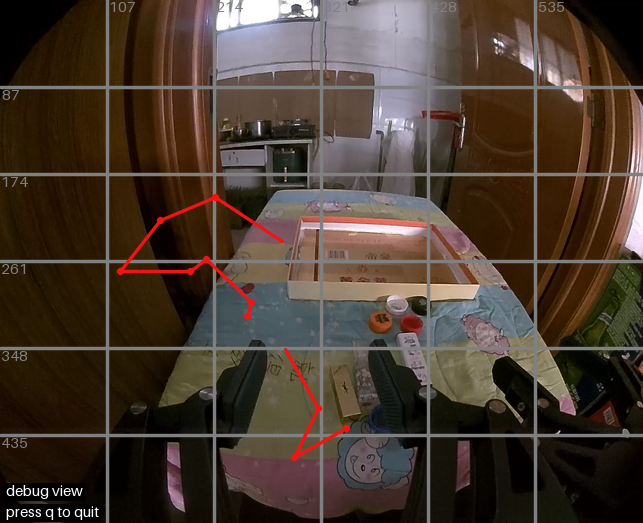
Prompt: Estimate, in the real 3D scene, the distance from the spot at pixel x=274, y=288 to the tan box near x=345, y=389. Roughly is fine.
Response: Approx. 196mm.

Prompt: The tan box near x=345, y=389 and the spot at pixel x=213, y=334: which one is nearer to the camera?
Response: The tan box near x=345, y=389.

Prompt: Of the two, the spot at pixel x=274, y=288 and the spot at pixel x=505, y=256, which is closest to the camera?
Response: The spot at pixel x=274, y=288.

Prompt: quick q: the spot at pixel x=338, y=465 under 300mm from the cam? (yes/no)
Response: Yes.

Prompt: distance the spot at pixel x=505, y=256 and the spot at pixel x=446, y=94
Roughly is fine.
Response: Approx. 2016mm.

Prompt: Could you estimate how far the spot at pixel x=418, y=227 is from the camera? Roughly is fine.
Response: Approx. 516mm.

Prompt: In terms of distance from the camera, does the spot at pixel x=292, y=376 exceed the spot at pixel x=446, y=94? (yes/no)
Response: No.

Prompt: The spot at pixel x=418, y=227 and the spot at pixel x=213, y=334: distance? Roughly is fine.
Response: Approx. 463mm.

